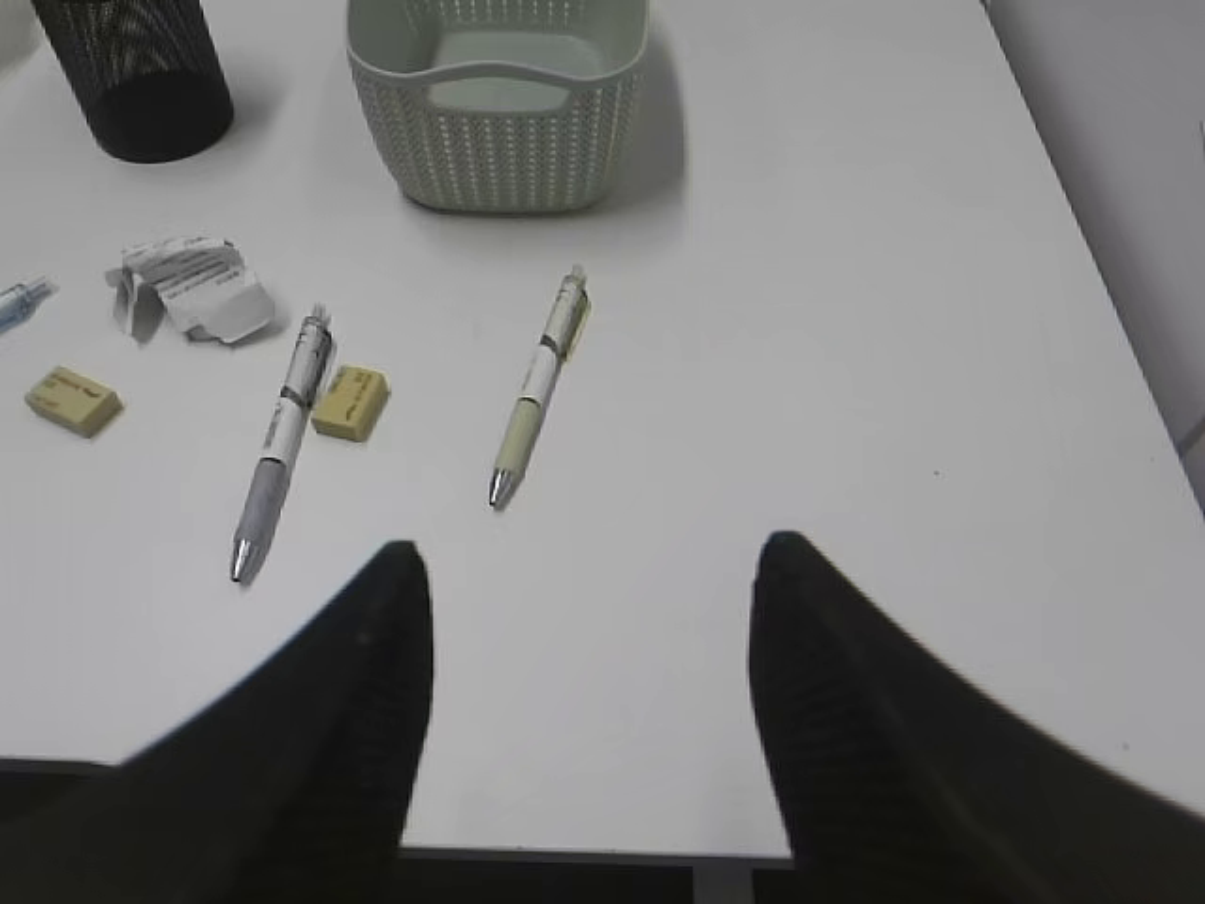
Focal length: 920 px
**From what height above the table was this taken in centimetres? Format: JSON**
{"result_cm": 33.5}

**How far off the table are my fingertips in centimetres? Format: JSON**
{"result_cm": 22.2}

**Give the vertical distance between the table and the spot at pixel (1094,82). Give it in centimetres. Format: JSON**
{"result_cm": 2.8}

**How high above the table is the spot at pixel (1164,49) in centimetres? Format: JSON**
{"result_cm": 6.6}

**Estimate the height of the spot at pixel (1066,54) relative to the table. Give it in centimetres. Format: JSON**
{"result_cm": 2.1}

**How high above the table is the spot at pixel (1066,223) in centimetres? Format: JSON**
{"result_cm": 0.0}

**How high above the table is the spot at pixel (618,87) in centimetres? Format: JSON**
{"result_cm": 7.9}

